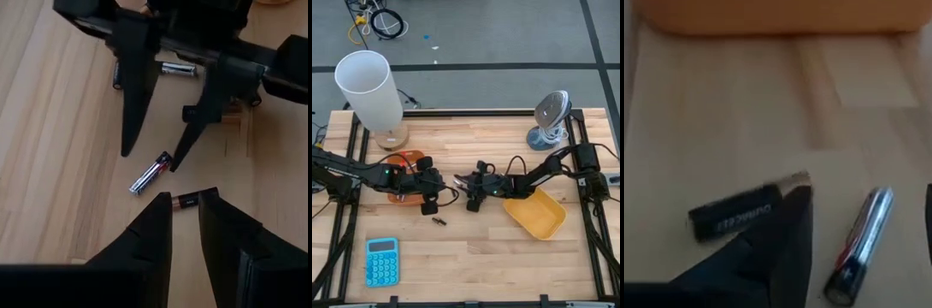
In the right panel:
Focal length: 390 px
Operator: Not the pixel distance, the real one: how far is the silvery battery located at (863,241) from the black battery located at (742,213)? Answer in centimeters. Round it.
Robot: ~4 centimeters
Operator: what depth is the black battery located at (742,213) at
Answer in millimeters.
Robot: ~129 millimeters
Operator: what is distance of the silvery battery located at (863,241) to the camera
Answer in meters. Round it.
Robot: ~0.13 meters
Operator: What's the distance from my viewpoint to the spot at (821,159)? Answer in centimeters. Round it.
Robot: ~16 centimeters
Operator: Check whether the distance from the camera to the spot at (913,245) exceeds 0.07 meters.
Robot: yes
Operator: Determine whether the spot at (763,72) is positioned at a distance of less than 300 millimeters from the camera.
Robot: yes
